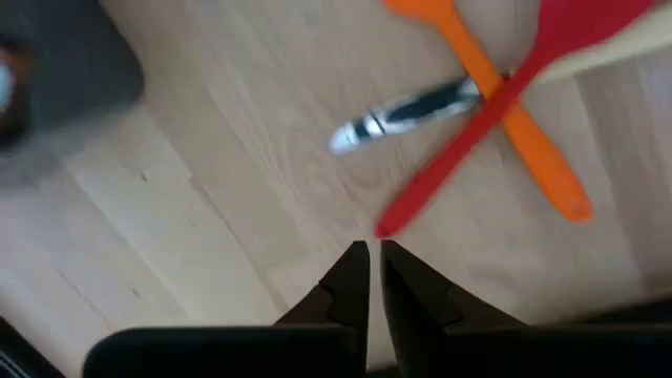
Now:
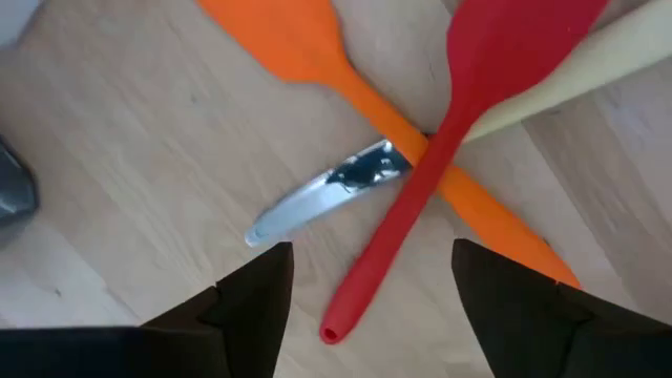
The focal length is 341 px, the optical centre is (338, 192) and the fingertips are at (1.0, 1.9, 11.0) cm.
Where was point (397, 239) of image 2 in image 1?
[459, 158]
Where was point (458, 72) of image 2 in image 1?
[541, 27]
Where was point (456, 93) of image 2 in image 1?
[536, 44]
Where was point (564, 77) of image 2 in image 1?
[620, 40]
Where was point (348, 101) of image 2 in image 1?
[445, 40]
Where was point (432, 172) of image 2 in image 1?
[500, 108]
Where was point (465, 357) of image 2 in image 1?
[487, 259]
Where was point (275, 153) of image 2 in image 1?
[368, 75]
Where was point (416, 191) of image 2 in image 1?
[483, 122]
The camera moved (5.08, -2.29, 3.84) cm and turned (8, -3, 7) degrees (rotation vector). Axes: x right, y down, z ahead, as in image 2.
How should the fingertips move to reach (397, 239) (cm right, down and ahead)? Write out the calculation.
Match in image 1: (459, 158)
Lens distortion: small
Corrected for the turn = (459, 158) rotated by (-8, 3, -7) degrees = (476, 190)
Disparity in x = 476 - 397 = 79 px
Pixels from centre = 476 - 338 = 138 px
Depth = (focal length · move right - pixels from centre · move ahead) / disparity = (341 · 5.08 - 138 · 3.84) / 79 = (1732.28 - 529.92) / 79 = 1202.36 / 79 = 15.2 cm
Right of the camera = (x - centre x) · depth / focal length = (397 - 338) · 15.2 / 341 = 2.6 cm
Down from the camera = (y - centre y) · depth / focal length = (239 - 192) · 15.2 / 341 = 2.1 cm
Offset = (right, down, depth) - fingertips = (2.6, 2.1, 15.2) - (1.0, 1.9, 11.0) = (1.6, 0.2, 4.2) cm
Between the fingers? no
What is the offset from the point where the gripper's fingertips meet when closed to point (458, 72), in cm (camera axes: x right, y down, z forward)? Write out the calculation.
Match in image 1: (541, 27)
Lens distortion: small
Corrected for the turn = (541, 27) rotated by (-8, 3, -7) degrees = (534, 55)
Disparity in x = 534 - 458 = 76 px
Pixels from centre = 534 - 338 = 196 px
Depth = (focal length · move right - pixels from centre · move ahead) / disparity = (341 · 5.08 - 196 · 3.84) / 76 = (1732.28 - 752.64) / 76 = 979.64 / 76 = 12.9 cm
Right of the camera = (x - centre x) · depth / focal length = (458 - 338) · 12.9 / 341 = 4.5 cm
Down from the camera = (y - centre y) · depth / focal length = (72 - 192) · 12.9 / 341 = -4.5 cm
Offset = (right, down, depth) - fingertips = (4.5, -4.5, 12.9) - (1.0, 1.9, 11.0) = (3.5, -6.4, 1.9) cm
Between the fingers? no
